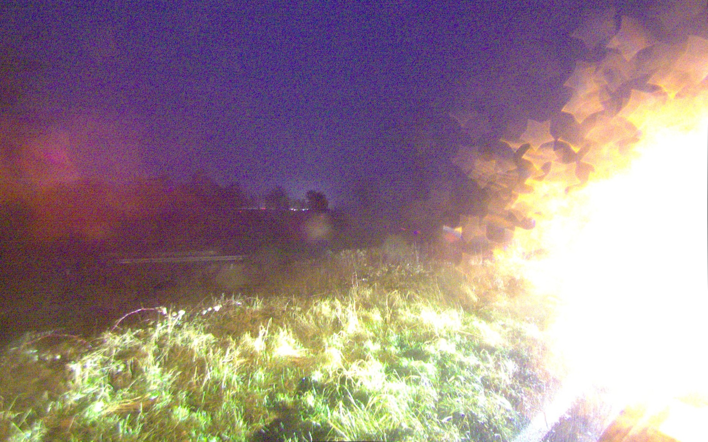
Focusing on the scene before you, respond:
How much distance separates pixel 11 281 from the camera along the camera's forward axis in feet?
72.9

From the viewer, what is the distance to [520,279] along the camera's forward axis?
7318 millimetres

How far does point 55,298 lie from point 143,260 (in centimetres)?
883

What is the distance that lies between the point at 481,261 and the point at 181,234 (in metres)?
76.5

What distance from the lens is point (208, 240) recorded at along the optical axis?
216ft

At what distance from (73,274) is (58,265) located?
9.71 m

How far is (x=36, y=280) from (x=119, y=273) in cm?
445

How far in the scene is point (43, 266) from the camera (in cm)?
3121

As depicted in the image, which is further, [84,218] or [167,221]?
[167,221]

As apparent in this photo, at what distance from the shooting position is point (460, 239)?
59.7 metres

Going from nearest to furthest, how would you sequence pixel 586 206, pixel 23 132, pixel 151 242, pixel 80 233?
1. pixel 23 132
2. pixel 586 206
3. pixel 151 242
4. pixel 80 233

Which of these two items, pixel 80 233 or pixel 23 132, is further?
pixel 80 233

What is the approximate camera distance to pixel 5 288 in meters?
19.7

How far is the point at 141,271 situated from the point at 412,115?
29326mm

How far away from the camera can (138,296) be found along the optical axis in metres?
24.9

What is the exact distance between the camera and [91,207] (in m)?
70.3

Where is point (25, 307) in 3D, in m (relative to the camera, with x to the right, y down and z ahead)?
(-15.50, 4.19, 17.52)

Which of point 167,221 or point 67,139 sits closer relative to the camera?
point 67,139

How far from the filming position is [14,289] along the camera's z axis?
64.2ft

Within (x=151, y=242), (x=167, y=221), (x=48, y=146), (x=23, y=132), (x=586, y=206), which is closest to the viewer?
(x=23, y=132)

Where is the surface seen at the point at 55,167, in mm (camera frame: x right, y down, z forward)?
(-25051, -4034, 31250)

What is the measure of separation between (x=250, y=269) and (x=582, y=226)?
77.1 ft

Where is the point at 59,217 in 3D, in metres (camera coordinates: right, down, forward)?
(-52.00, 0.07, 65.77)
